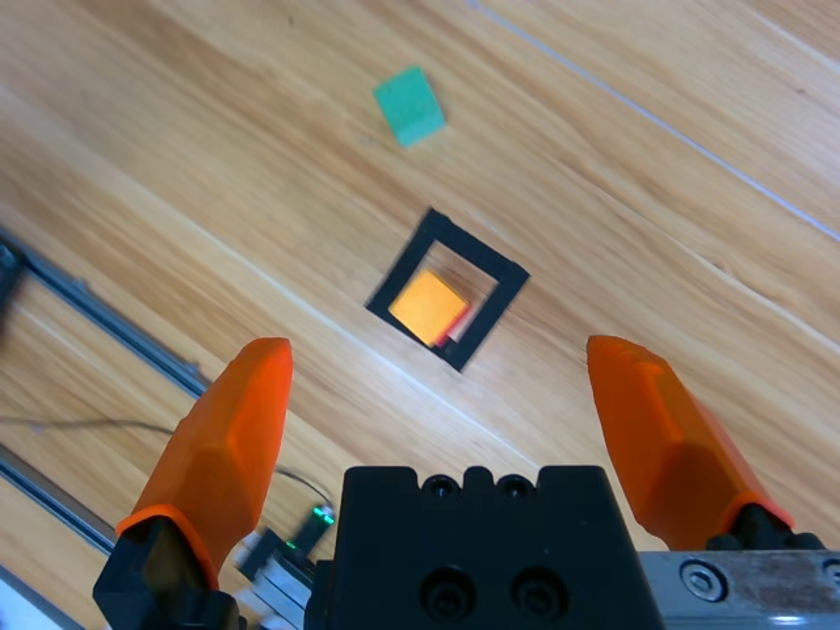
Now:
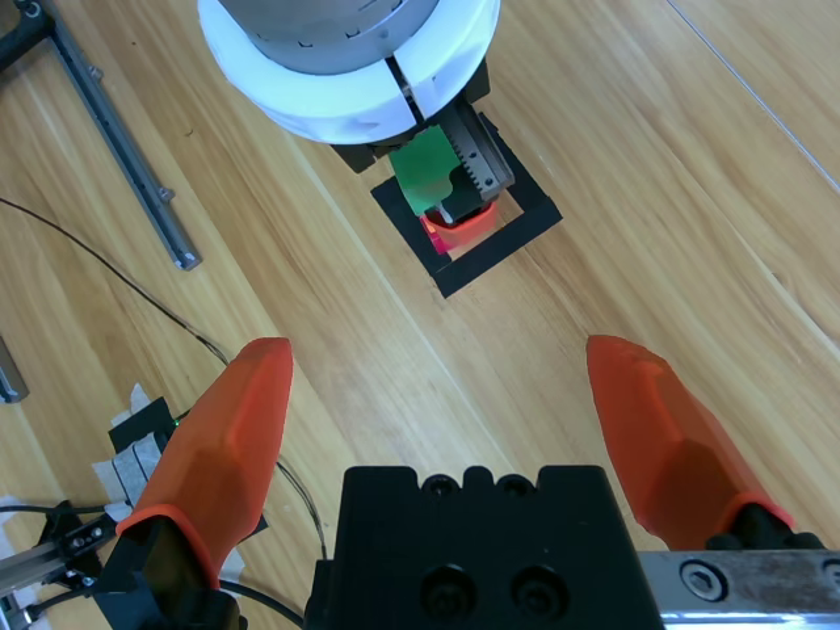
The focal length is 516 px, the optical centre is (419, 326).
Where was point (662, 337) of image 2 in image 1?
[642, 344]
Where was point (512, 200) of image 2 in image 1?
[485, 274]
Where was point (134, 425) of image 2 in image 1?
[255, 555]
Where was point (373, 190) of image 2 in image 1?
[366, 305]
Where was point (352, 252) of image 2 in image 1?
[370, 362]
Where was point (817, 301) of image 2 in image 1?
[752, 273]
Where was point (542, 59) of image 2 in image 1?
[464, 142]
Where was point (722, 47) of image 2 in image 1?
[611, 82]
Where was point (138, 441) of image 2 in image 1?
[266, 567]
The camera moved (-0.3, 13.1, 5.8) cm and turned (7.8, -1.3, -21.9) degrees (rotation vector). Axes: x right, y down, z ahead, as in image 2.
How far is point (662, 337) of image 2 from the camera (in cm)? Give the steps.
Same point in image 1: (642, 344)
Lens distortion: small
Corrected for the turn = (642, 344) rotated by (-7.8, 1.3, 21.9) degrees = (624, 502)
Shift in y = 502 − 337 = 165 px
Pixels from centre = 502 − 326 = 176 px
Depth = (focal length × move down − pixels from centre × move ahead) ÷ shift = (516 × 13.1 − 176 × 5.8) ÷ 165 = (6759.6 − 1020.8) ÷ 165 = 5738.8 ÷ 165 = 34.8 cm
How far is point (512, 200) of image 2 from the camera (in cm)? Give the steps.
Same point in image 1: (485, 274)
Lens distortion: small
Corrected for the turn = (485, 274) rotated by (-7.8, 1.3, 21.9) degrees = (498, 373)
Shift in y = 373 − 200 = 173 px
Pixels from centre = 373 − 326 = 47 px
Depth = (focal length × move down − pixels from centre × move ahead) ÷ shift = (516 × 13.1 − 47 × 5.8) ÷ 173 = (6759.6 − 272.6) ÷ 173 = 6487 ÷ 173 = 37.5 cm
